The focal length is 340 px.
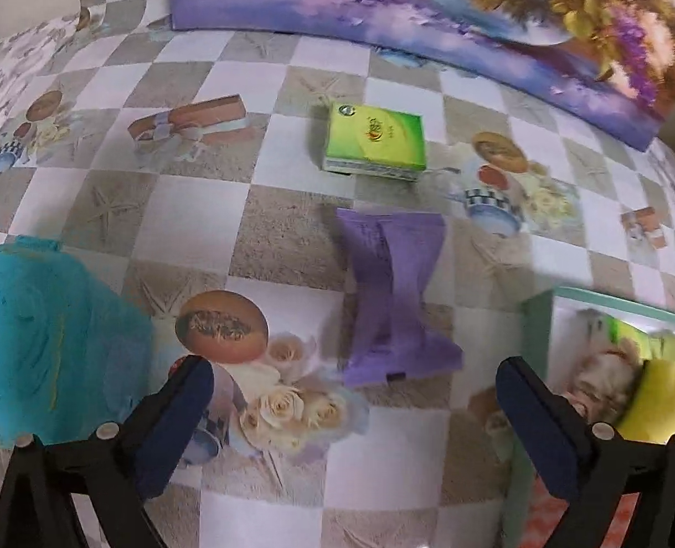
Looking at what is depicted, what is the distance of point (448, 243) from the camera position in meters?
0.211

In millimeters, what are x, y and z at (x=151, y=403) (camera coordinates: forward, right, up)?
(77, -50, -35)

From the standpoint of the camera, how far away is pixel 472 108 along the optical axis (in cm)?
25.8

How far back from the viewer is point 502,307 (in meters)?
0.202

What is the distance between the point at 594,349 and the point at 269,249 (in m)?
0.229

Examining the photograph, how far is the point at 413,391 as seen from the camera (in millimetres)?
180

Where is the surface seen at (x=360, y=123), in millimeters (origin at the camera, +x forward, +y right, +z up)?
(203, 14, 96)

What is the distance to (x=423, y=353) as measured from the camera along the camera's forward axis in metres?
0.160

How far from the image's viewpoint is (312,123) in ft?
0.751

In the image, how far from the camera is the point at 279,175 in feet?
0.696

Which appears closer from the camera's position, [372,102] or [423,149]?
[423,149]

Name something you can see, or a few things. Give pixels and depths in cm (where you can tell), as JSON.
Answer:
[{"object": "teal toy", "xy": [44, 342]}, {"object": "purple pouch", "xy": [396, 295], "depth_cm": 15.5}, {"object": "checked worktop", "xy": [266, 508], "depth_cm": 14.9}]

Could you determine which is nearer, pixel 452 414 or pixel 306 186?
pixel 452 414

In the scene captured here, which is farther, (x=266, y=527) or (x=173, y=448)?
(x=266, y=527)

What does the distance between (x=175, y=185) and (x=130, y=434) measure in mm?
176

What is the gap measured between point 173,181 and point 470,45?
28.9cm

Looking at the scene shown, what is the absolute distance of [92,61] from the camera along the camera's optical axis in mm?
234

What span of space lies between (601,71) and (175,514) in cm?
52.7
